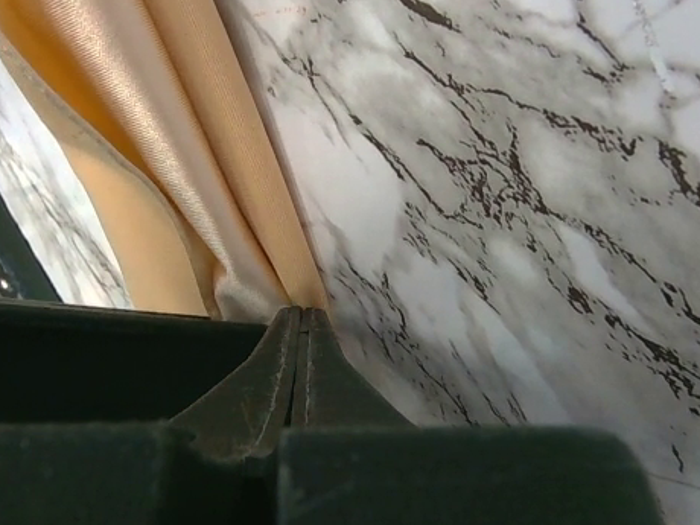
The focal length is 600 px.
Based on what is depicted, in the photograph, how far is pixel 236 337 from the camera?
5.72 inches

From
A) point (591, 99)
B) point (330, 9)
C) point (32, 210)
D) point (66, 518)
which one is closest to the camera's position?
point (66, 518)

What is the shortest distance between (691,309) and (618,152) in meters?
0.03

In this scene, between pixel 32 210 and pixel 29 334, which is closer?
pixel 29 334

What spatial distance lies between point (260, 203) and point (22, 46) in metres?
0.07

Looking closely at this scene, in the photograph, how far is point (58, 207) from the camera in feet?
0.91

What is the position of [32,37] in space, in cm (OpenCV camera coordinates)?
(-8.0, -5.7, 14.5)

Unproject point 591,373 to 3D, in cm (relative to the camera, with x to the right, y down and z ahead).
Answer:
(4.1, 1.9, 10.5)

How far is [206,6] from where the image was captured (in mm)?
130

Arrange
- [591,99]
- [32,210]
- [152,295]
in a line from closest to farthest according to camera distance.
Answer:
[591,99] → [152,295] → [32,210]

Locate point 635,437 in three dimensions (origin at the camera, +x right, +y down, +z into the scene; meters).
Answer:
(0.049, 0.030, 0.104)

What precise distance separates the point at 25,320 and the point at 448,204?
3.33 inches

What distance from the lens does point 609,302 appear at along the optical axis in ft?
0.32

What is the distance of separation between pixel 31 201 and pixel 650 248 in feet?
1.00

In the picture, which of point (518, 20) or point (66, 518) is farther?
point (518, 20)

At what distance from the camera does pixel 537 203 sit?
3.85 inches

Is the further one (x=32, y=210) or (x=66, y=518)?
(x=32, y=210)

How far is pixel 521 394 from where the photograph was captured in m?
0.12

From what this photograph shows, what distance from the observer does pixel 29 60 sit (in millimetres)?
147

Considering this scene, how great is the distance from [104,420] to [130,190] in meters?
0.07

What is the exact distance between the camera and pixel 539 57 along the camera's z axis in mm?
87

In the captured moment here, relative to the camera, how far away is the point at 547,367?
4.37 inches

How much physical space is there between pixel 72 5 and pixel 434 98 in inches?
3.45
